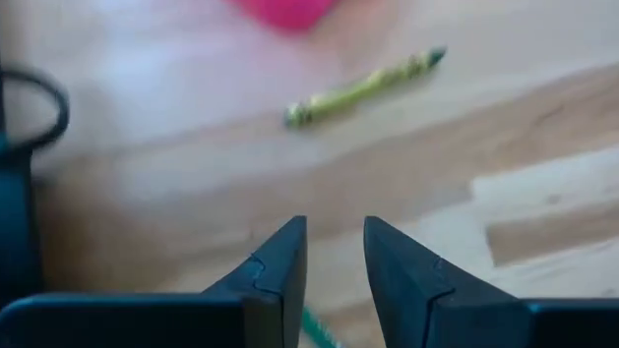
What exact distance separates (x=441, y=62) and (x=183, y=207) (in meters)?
0.15

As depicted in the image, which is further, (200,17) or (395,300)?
(200,17)

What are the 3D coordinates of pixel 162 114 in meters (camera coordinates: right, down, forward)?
(-0.073, -0.030, 0.159)

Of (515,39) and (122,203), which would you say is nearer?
(122,203)

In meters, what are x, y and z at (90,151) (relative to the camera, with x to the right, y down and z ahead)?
(-0.107, -0.011, 0.154)

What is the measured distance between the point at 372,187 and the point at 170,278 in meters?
0.10

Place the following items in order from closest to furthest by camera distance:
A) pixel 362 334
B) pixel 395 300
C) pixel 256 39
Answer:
pixel 395 300, pixel 362 334, pixel 256 39

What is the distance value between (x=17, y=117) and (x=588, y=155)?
0.947ft

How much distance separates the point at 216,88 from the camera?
6.37 inches

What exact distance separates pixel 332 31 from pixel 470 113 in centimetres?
8.4

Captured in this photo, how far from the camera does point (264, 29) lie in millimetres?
168

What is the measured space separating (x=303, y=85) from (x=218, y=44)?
0.05 m

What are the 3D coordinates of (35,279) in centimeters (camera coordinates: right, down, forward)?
(-11.5, 4.5, 13.2)

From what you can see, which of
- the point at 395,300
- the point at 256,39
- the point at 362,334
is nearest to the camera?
the point at 395,300

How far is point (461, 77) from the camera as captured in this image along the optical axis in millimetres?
167

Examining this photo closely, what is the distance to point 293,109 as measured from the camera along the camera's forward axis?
16.0cm

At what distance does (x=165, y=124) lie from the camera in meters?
0.16

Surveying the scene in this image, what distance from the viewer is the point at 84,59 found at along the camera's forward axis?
162mm

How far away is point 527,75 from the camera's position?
0.552 ft

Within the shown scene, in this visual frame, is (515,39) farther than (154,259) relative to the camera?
Yes

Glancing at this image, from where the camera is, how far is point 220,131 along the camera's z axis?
0.16m

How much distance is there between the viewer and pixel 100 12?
0.17 m

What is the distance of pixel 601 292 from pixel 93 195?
248 millimetres
